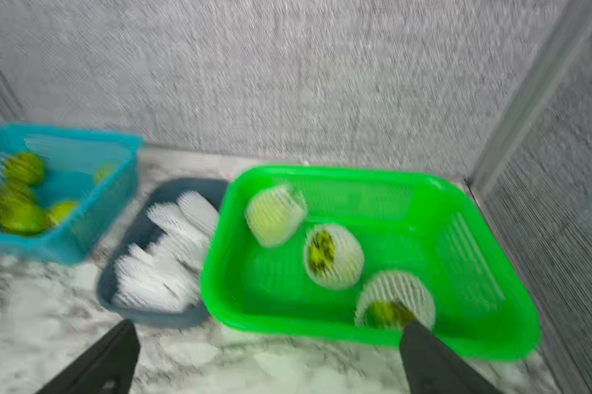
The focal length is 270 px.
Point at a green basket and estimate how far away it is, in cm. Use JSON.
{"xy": [416, 222], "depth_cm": 48.0}
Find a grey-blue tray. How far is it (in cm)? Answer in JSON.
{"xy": [143, 232], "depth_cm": 46.2}
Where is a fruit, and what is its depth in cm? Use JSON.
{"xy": [23, 166], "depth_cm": 55.3}
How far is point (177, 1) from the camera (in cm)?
49.9
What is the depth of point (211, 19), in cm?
50.5
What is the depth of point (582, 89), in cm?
41.3
